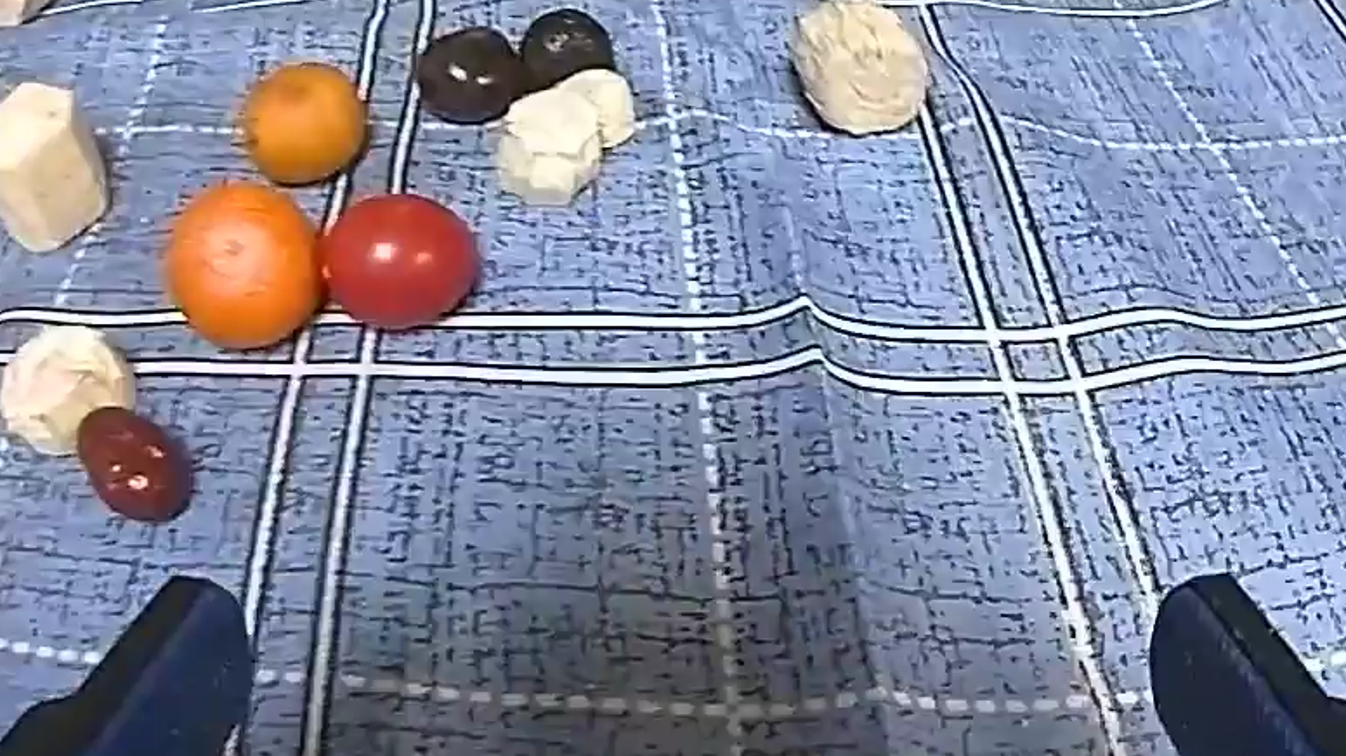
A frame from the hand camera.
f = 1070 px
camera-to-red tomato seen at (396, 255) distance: 0.21 m
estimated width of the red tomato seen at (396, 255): 0.03 m
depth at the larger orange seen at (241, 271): 0.21 m
